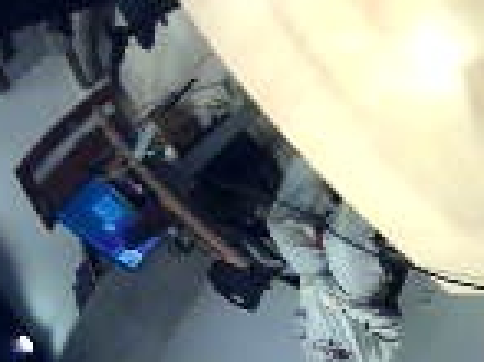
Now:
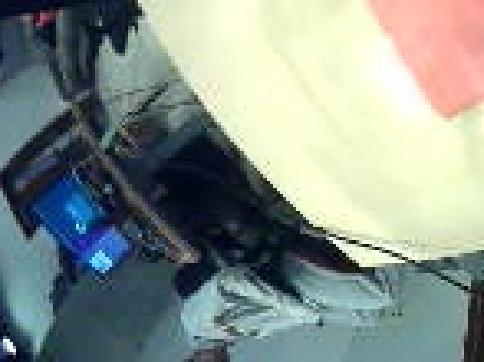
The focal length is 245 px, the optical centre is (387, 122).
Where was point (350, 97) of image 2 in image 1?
out of view
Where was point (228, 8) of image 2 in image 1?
[384, 68]
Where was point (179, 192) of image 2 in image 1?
[210, 182]
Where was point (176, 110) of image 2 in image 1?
[204, 98]
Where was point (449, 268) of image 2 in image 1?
hidden
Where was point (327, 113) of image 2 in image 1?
out of view
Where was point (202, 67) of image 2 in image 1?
[315, 123]
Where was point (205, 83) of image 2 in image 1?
[316, 140]
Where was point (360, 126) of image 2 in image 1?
out of view
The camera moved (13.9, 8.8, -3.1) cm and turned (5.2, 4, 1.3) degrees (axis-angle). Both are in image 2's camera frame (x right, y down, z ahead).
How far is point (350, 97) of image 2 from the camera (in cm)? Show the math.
In image 1: out of view, so can't triangulate
Depth by eye ≈ 21.7 cm
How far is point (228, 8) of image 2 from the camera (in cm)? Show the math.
In image 1: (384, 68)
Lens distortion: too large to triangulate
Depth by eye ≈ 19.8 cm
